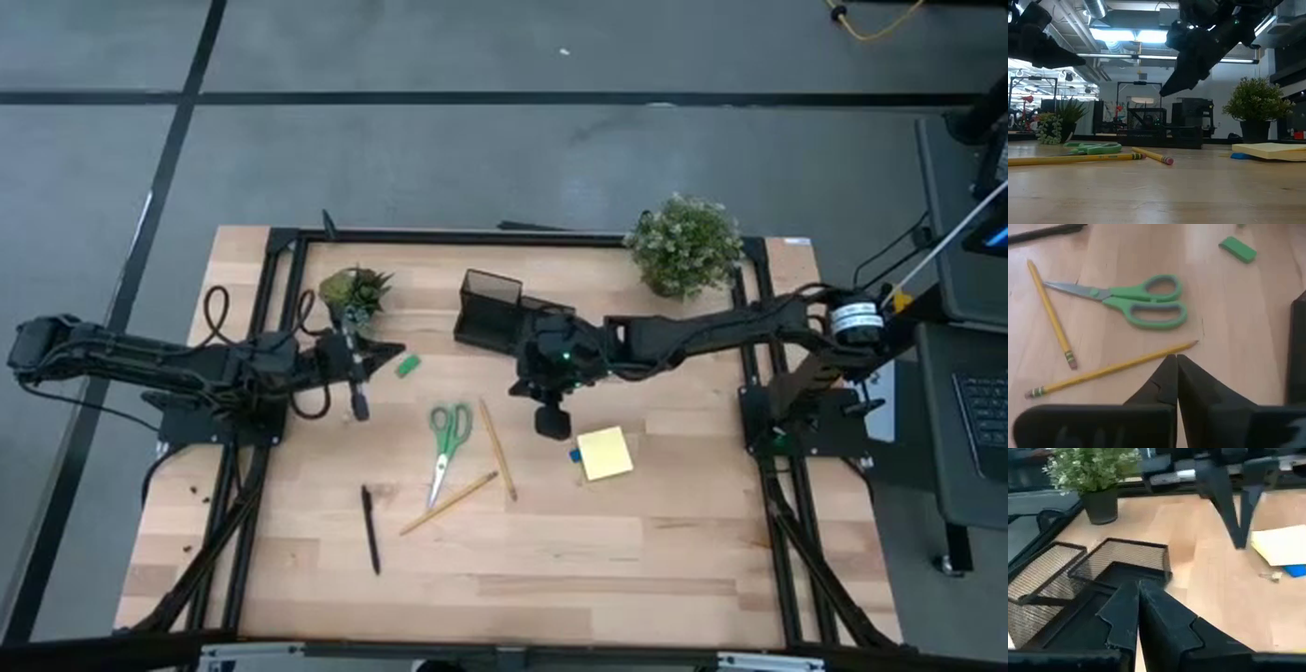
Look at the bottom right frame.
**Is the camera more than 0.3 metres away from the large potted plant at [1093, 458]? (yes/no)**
Yes

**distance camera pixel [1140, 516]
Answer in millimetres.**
617

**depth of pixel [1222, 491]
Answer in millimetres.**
278

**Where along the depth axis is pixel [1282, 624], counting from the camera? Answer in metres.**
0.333

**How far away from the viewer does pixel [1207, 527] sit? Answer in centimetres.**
54.3

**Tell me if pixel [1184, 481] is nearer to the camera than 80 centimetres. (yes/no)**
Yes

